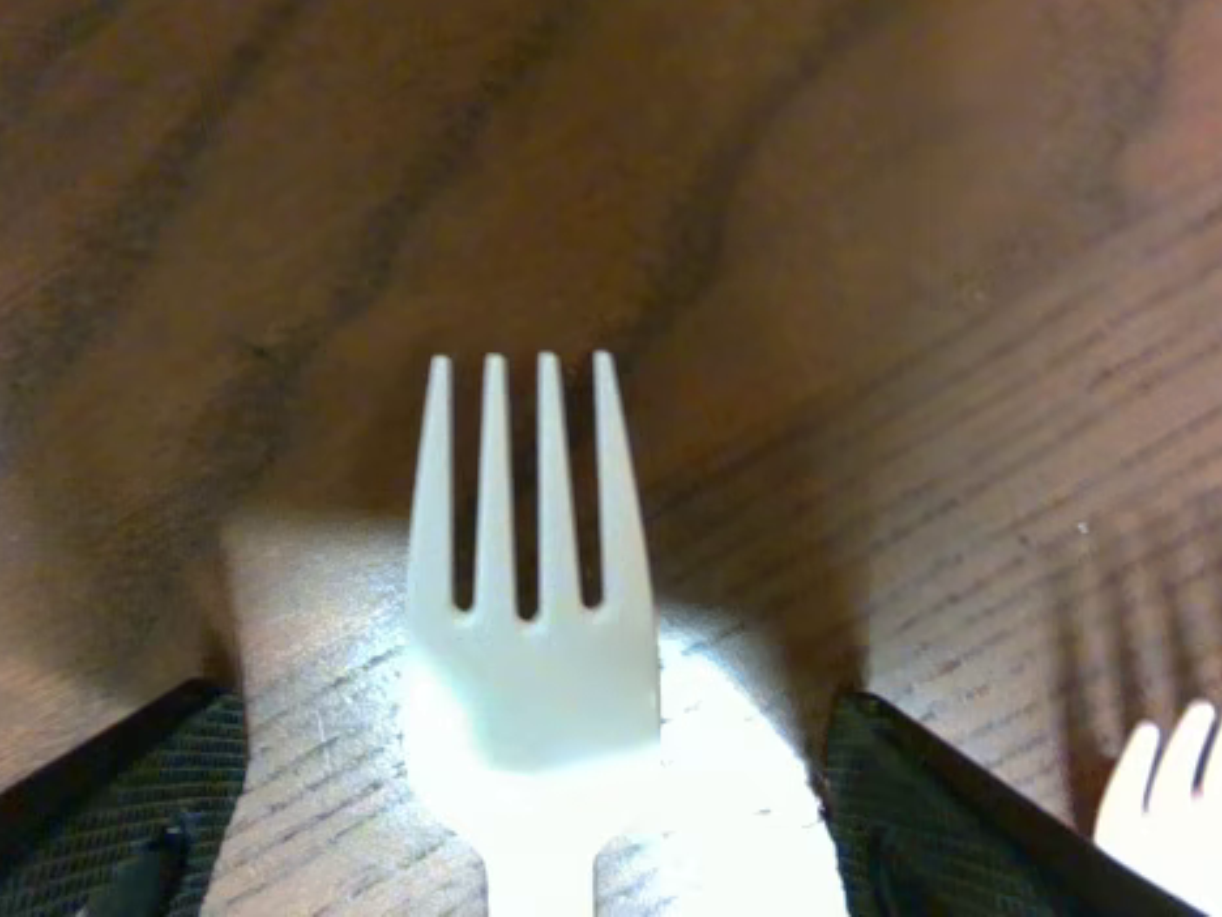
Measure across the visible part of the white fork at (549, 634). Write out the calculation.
Real size ≈ 2.5 cm
Endpoints: (408, 634), (654, 634)
Size in the image = 654 - 408 = 246 px
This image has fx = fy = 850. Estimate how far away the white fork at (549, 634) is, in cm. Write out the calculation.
Depth = focal length × real size / size in the image = 850 × 2.5 / 246 = 8.6 cm
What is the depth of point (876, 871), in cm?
8.4
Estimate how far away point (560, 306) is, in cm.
8.1
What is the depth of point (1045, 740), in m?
0.095
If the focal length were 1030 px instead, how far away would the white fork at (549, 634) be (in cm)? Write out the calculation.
Depth = focal length × real size / size in the image = 1030 × 2.5 / 246 = 10.5 cm
